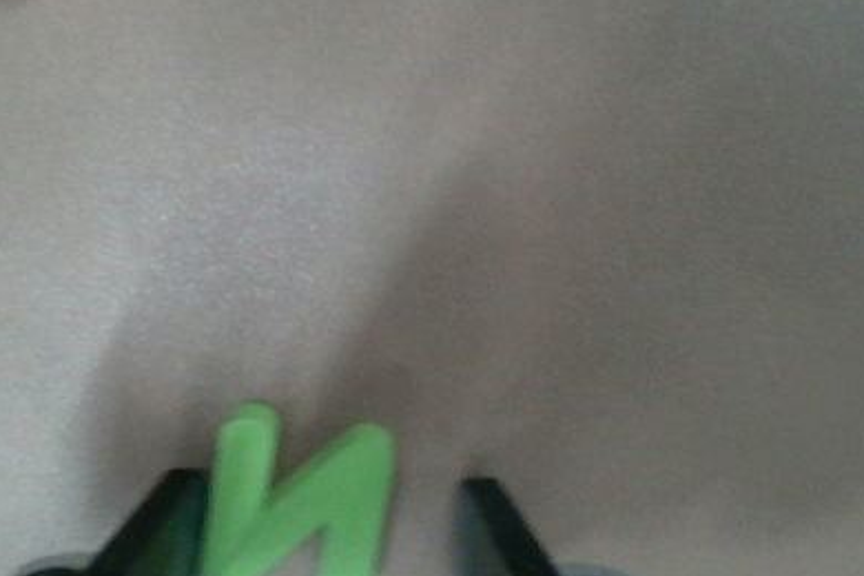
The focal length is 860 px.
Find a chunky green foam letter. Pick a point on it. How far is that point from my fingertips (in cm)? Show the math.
Where the fingertips would meet: pixel (334, 535), depth ≈ 16.4 cm
Chunky green foam letter: pixel (333, 495), depth ≈ 14.6 cm
Ahead = object depth - fingertip depth = 14.6 - 16.4 = -1.8 cm
Right of the fingertips ≈ 0.1 cm
Down from the fingertips ≈ -1.4 cm
Distance = sqrt(ahead^2 + right^2 + down^2) = sqrt((-1.8)^2 + 0.1^2 + (-1.4)^2) = 2.3 cm
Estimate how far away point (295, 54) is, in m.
0.14
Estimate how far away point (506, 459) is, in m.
0.15
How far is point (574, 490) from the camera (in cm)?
15.0
